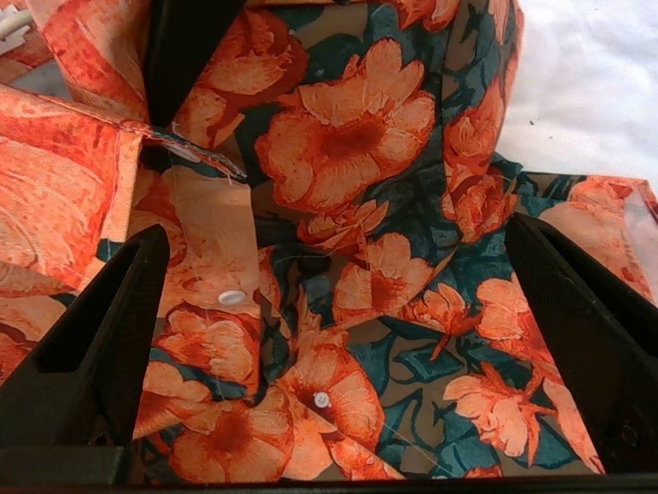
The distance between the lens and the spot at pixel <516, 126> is 38 centimeters.
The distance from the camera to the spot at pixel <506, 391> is 33 centimeters.
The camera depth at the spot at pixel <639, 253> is 33 centimeters.
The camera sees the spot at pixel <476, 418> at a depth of 33 centimeters.
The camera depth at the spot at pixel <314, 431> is 36 centimeters.
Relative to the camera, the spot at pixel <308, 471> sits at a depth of 35 centimeters.
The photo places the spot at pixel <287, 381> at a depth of 38 centimeters.
